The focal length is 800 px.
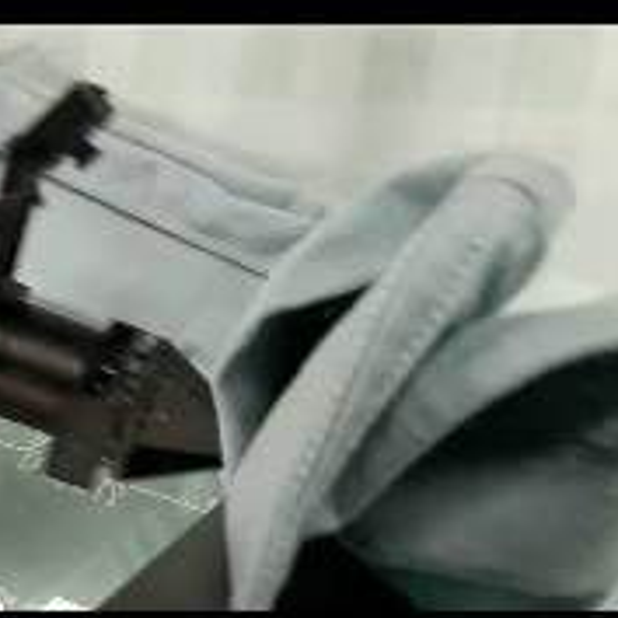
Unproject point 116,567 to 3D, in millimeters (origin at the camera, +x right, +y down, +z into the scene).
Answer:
(-130, 175, 524)

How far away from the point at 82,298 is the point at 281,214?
0.522ft

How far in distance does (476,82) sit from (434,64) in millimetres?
24

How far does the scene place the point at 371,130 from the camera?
440 millimetres

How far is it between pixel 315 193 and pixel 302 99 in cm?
5.3

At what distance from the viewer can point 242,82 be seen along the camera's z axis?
47.3 centimetres

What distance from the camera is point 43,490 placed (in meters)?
0.550

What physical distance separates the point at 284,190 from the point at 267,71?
0.068 meters

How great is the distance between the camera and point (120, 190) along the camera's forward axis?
519 millimetres

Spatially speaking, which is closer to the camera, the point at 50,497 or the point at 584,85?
the point at 584,85

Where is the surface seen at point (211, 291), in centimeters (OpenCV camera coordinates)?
(-6.0, -1.1, 49.2)

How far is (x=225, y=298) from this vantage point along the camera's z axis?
488 millimetres

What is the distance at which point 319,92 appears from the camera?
1.484 feet

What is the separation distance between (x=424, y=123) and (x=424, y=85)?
1.9cm

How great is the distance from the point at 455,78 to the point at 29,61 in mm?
297

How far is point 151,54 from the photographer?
0.501 metres

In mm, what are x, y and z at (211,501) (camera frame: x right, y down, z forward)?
(-61, 120, 489)

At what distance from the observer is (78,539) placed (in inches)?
21.18

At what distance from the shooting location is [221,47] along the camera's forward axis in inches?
18.83

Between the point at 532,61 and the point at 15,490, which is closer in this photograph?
the point at 532,61
